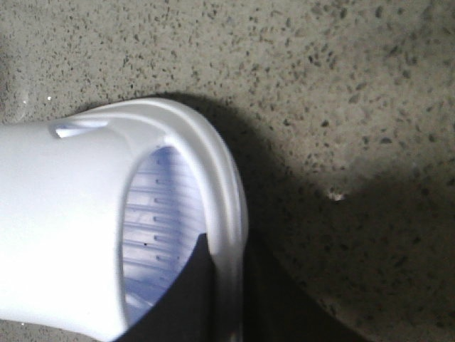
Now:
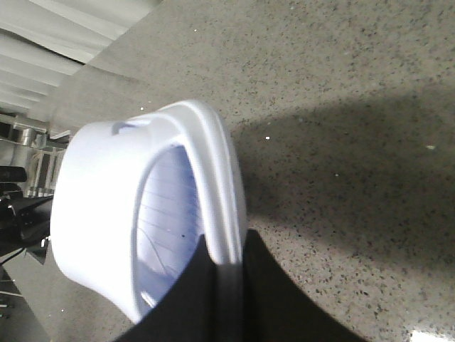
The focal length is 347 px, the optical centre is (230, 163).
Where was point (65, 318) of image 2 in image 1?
out of view
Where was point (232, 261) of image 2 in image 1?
moved
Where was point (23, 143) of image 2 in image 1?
out of view
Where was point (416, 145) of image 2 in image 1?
out of view
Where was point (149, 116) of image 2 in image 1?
moved
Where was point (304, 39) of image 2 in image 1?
out of view
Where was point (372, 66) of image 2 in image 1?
out of view
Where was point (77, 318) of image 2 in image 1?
out of view
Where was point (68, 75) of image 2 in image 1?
out of view
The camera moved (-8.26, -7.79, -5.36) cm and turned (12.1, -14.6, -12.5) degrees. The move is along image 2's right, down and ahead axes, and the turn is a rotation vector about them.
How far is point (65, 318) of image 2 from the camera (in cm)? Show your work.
Same point in image 1: out of view, so can't triangulate
Estimated depth ≈ 65.4 cm
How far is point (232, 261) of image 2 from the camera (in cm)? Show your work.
Same point in image 1: it moved, so can't triangulate
Estimated depth ≈ 9.3 cm
